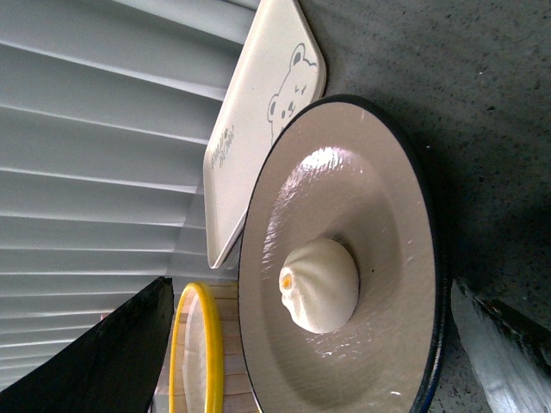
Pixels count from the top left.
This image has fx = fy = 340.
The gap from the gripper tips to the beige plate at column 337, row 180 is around 14 cm.
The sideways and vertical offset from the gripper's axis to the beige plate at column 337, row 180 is 3 cm to the right and 3 cm down.
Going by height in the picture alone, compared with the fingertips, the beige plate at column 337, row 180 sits higher.
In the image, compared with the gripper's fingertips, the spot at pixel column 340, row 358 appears lower.
